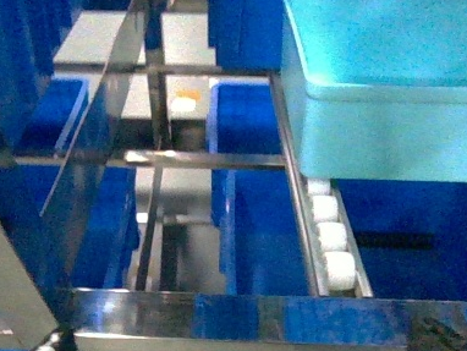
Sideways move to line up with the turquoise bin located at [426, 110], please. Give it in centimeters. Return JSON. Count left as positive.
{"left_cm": -18.3}

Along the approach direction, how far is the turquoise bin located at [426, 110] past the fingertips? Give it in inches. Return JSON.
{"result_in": 13.0}

